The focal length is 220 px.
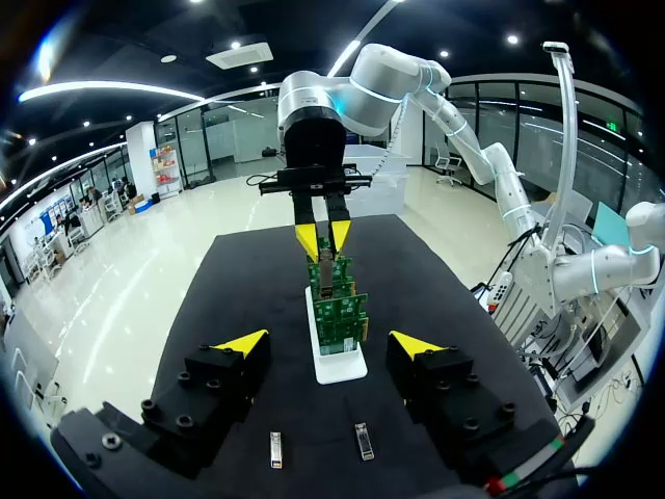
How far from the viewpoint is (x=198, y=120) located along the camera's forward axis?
4068mm

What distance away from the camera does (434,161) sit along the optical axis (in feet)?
15.928

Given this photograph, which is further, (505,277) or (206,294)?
(505,277)

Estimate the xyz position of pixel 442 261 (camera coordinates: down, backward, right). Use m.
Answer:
(0.023, -0.558, 0.299)

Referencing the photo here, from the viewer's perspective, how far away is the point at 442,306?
16.49 inches

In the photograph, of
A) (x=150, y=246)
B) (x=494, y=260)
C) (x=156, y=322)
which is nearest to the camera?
(x=156, y=322)

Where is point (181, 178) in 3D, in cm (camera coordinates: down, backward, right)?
(-201.1, -457.3, -412.4)

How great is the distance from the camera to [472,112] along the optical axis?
128.86 inches

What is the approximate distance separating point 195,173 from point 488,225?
6465mm

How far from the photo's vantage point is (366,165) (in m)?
2.325

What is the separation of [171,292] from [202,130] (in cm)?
479.6

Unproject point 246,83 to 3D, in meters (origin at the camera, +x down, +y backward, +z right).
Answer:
(-4.023, -3.722, -2.090)

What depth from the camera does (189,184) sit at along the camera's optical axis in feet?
15.288

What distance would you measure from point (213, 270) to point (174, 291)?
5.247 ft

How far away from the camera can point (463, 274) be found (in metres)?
1.686

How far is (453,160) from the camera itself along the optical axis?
4.125m

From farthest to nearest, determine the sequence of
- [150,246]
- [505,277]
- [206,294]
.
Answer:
[150,246] > [505,277] > [206,294]

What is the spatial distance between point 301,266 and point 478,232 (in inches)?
103.62

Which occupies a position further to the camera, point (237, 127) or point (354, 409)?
point (237, 127)

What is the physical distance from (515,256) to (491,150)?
38.7 cm

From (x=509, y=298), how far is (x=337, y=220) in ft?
2.351

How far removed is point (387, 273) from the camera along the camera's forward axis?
52.5 cm

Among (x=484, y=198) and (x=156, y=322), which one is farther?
(x=484, y=198)
